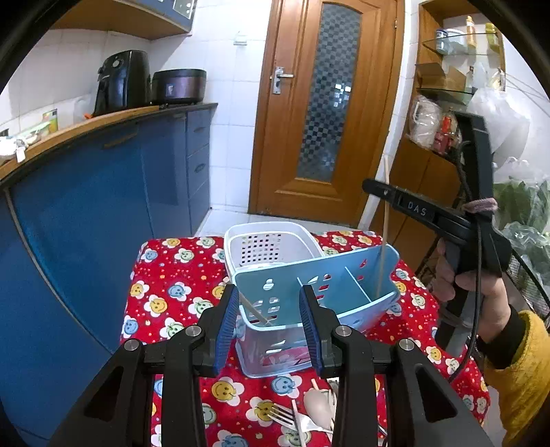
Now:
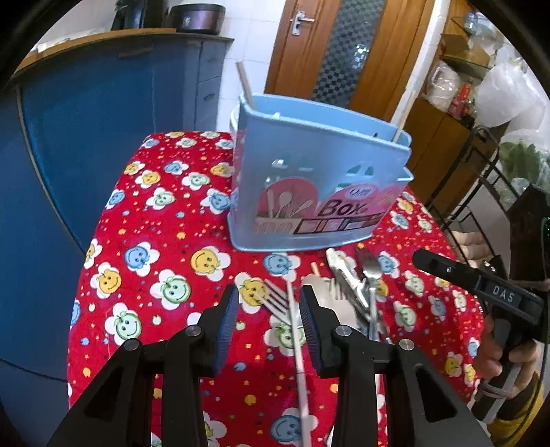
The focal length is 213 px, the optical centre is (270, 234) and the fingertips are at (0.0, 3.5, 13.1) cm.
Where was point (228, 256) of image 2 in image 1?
[242, 384]
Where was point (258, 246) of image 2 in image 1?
[266, 372]
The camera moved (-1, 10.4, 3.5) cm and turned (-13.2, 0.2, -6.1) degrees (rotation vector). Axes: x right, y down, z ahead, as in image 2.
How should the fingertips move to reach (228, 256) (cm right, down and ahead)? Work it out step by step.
Match in image 1: (242, 384)
Lens distortion: too large to triangulate
Depth ~ 21.2 cm
Right of the camera = (x - centre x) * depth / focal length = (228 - 270) * 21.2 / 213 = -4.2 cm
Down from the camera = (y - centre y) * depth / focal length = (256 - 234) * 21.2 / 213 = 2.2 cm
From the fingertips = (right, down, depth) - fingertips = (-4.2, 2.2, 21.2) - (0.0, 3.5, 13.1) = (-4.2, -1.3, 8.1) cm
Would closing now pinch that exact spot? no
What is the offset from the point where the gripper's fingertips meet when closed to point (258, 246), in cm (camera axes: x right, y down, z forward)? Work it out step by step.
Match in image 1: (266, 372)
Lens distortion: too large to triangulate
Depth ~ 22.0 cm
Right of the camera = (x - centre x) * depth / focal length = (258 - 270) * 22.0 / 213 = -1.2 cm
Down from the camera = (y - centre y) * depth / focal length = (246 - 234) * 22.0 / 213 = 1.2 cm
From the fingertips = (right, down, depth) - fingertips = (-1.2, 1.2, 22.0) - (0.0, 3.5, 13.1) = (-1.2, -2.3, 8.9) cm
Would closing now pinch that exact spot? no
